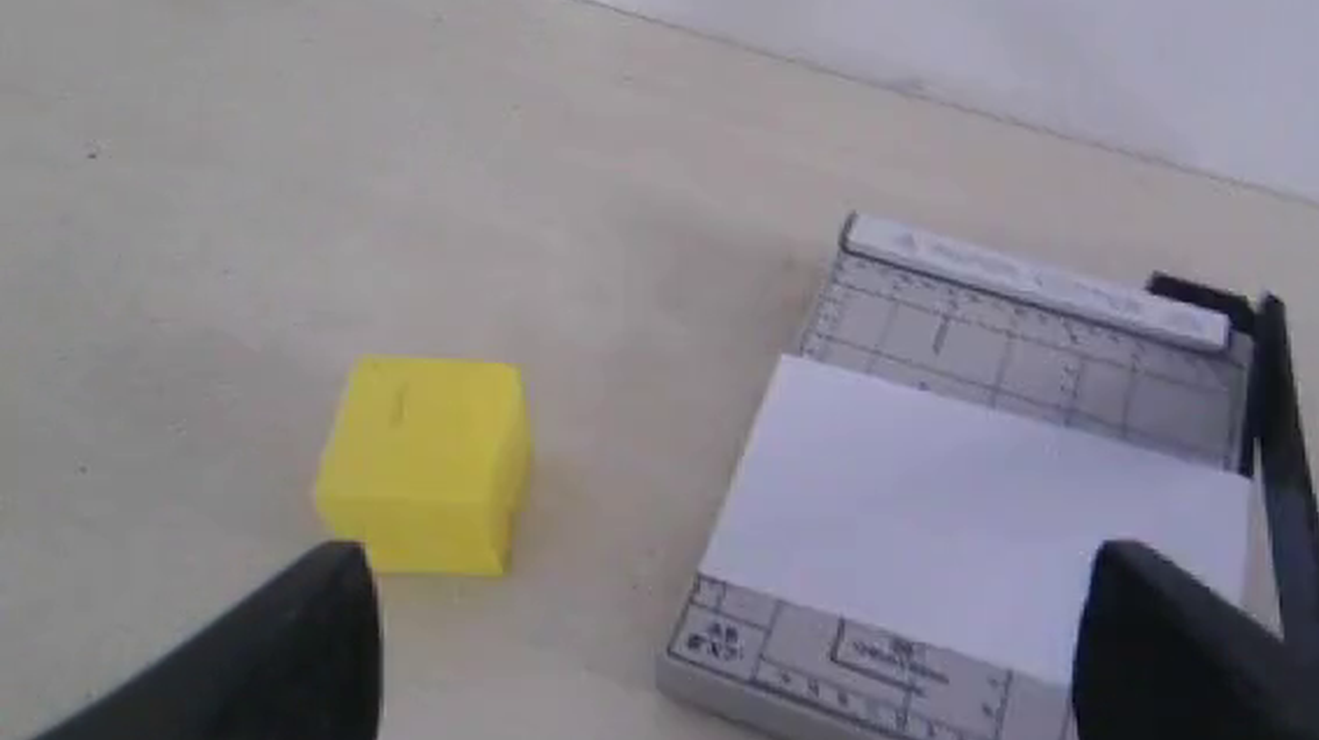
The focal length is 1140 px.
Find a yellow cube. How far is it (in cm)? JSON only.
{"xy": [426, 461], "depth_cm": 41.0}
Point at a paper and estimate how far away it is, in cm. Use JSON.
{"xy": [922, 515], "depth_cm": 42.4}
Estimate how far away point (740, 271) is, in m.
0.552
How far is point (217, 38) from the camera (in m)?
0.654
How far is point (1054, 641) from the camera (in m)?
0.394
